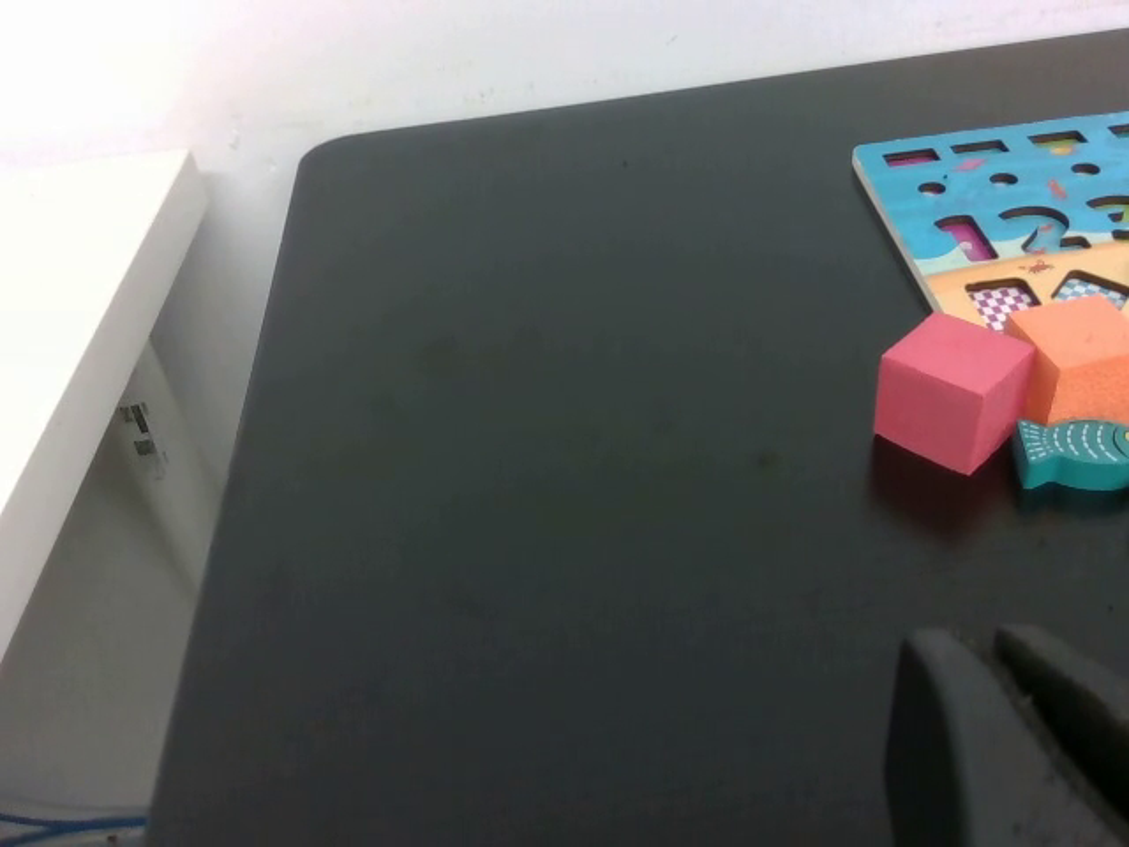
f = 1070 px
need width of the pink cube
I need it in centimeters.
5.0 cm
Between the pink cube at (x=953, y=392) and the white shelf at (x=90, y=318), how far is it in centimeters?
37.6 cm
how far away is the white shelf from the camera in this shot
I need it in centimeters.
49.6 cm
